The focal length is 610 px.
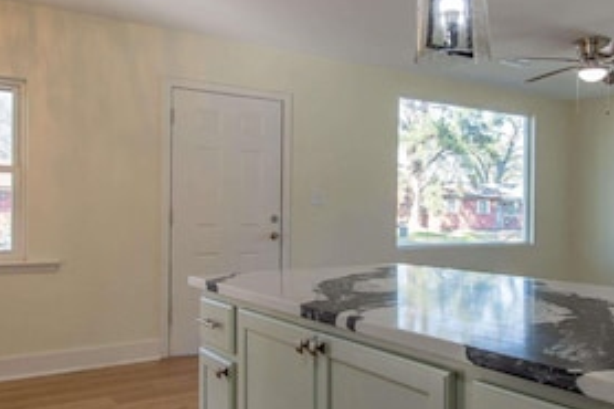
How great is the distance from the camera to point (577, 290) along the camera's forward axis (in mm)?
1529

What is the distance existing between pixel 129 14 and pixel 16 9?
0.64m

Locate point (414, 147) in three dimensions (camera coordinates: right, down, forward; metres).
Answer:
(1.03, -0.53, 5.68)

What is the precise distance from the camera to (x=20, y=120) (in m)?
4.10

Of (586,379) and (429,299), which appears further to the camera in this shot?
(429,299)

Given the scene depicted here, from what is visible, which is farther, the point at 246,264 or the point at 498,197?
the point at 498,197

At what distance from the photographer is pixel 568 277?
6625mm

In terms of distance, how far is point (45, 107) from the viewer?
13.6ft

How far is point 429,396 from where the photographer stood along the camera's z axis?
1.07m

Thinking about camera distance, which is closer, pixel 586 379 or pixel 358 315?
pixel 586 379

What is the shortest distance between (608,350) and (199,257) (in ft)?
12.9

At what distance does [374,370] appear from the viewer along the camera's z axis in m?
1.21

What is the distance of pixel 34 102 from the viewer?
4.11 meters

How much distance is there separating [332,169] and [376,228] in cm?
68

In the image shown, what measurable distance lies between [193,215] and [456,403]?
3733mm

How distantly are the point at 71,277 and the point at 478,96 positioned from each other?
156 inches

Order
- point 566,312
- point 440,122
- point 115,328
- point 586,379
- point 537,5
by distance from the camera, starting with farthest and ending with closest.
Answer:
point 440,122, point 115,328, point 537,5, point 566,312, point 586,379

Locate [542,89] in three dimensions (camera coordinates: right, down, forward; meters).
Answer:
(2.41, -1.17, 6.01)

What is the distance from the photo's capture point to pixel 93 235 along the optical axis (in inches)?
169

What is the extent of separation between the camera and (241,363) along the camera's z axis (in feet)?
5.69

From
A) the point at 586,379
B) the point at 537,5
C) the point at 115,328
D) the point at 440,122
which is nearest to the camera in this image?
the point at 586,379

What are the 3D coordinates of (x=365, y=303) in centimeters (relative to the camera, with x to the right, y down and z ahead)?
(14, 23, 137)

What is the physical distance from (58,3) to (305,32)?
1571mm
